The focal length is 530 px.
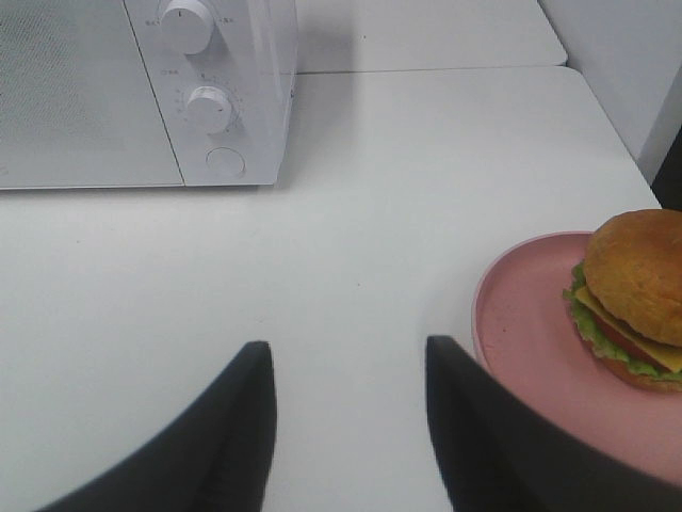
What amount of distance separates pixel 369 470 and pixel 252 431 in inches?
11.17

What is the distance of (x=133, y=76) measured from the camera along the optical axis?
440 mm

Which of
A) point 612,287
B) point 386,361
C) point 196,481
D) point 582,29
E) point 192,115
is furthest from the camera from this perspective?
point 582,29

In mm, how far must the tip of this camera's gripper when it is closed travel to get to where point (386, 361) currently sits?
292

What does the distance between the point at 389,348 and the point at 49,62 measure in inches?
13.93

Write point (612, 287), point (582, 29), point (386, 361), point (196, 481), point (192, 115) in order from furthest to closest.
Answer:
point (582, 29) > point (192, 115) > point (386, 361) > point (612, 287) > point (196, 481)

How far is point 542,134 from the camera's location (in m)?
0.590

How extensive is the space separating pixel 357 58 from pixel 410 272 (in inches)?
14.86

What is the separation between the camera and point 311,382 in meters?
0.394

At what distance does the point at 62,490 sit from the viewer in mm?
348

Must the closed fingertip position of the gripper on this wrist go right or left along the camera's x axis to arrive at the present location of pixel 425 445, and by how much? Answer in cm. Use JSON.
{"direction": "right", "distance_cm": 5.7}

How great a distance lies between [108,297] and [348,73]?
414mm

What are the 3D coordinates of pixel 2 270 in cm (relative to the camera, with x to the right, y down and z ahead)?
(-30.3, 3.0, 48.2)

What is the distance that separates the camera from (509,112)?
0.621 meters

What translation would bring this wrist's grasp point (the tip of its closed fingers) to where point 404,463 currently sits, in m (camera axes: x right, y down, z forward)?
(0.041, 0.117, 0.231)

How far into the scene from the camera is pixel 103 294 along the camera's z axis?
1.505ft

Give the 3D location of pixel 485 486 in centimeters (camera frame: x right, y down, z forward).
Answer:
(2.1, 3.7, 8.0)

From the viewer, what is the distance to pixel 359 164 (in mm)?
567

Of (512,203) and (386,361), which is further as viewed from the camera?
(512,203)

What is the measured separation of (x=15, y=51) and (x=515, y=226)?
446mm

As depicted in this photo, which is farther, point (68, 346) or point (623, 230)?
point (68, 346)

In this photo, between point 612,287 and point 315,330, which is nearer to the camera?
point 612,287

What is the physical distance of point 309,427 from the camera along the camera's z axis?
1.215 feet

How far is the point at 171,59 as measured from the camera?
42.8cm

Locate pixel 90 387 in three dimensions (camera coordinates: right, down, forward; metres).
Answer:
(-0.186, 0.112, 0.399)

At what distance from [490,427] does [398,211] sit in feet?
1.442

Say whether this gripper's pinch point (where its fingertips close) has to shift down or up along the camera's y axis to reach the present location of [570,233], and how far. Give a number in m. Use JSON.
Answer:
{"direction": "up", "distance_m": 0.035}
